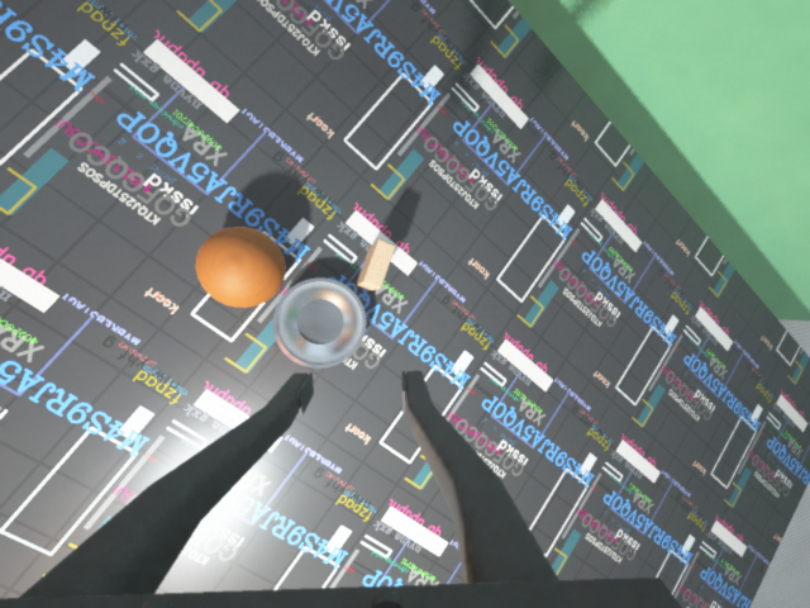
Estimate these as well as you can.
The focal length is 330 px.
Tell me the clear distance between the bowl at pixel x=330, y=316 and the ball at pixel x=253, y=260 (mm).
7
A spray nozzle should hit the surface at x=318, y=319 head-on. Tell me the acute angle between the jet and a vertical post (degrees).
0
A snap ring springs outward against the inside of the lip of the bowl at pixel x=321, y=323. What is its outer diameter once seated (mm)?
76
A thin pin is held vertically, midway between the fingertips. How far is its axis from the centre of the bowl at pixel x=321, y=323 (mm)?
21
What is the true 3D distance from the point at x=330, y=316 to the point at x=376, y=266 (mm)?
77
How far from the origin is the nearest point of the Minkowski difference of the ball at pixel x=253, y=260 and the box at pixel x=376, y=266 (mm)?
65
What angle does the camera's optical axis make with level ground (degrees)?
75
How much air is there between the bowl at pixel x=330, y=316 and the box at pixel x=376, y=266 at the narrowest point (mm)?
9
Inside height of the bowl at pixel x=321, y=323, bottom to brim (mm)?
19
